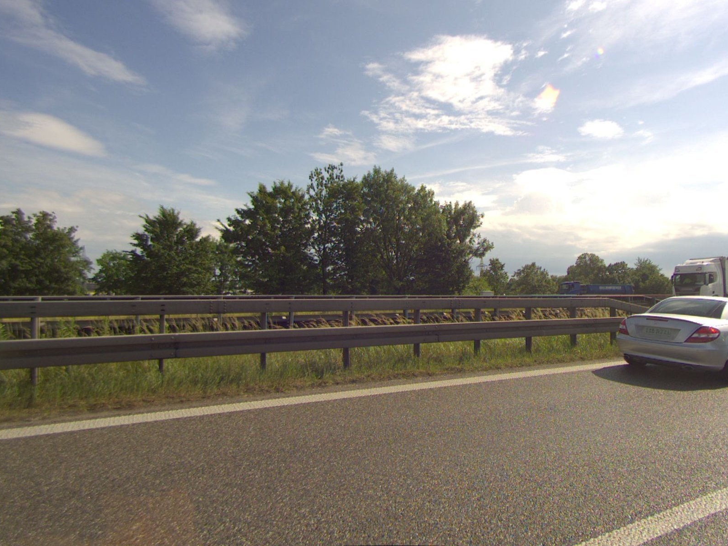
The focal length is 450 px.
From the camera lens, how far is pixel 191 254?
3878 cm

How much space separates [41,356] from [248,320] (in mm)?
2866

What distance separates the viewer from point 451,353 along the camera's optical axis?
818 centimetres

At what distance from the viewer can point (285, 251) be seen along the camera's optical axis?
1162 inches

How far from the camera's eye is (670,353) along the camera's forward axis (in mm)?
6460

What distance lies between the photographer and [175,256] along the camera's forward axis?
35.4 metres

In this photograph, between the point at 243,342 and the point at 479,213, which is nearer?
the point at 243,342

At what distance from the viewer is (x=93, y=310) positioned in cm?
567

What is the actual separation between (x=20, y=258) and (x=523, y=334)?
3893 cm

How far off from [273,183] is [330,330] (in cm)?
2718

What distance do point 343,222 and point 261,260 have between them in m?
6.13

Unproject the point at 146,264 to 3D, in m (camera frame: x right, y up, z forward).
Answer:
(-16.15, 0.60, 34.56)

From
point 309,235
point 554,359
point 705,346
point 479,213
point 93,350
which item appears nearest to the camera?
point 93,350

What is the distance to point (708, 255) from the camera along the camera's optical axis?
33727 millimetres

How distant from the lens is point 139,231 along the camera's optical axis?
3586 cm

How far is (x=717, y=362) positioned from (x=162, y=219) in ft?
122

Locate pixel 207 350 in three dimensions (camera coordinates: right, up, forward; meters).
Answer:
(-2.06, -0.98, 6.06)

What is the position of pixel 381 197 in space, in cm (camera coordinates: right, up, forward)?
(124, 518, 3192)

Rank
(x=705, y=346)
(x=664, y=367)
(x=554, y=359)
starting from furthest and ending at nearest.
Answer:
(x=554, y=359)
(x=664, y=367)
(x=705, y=346)

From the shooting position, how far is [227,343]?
6113 mm

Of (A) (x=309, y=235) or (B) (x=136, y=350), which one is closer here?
(B) (x=136, y=350)

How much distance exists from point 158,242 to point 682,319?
34.2m

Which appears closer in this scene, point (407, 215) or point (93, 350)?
point (93, 350)
